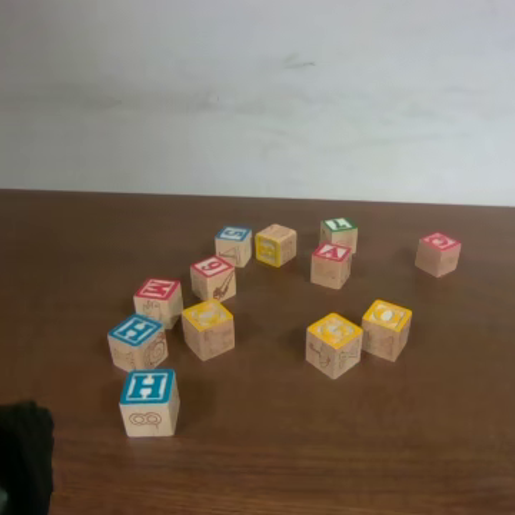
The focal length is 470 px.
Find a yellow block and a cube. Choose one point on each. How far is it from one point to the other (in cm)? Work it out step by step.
Yellow block: pixel (332, 329), depth ≈ 34.3 cm
Cube: pixel (148, 402), depth ≈ 28.3 cm
Offset in the image plane ≈ 12.4 cm
Depth offset = 34.3 - 28.3 = 6.0 cm
Total distance = √(offset in the image plane² + depth offset²) = √(12.4² + 6.0²) = 13.8 cm
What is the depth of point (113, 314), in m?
0.41
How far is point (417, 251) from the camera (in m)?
0.50
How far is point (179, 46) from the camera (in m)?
0.55
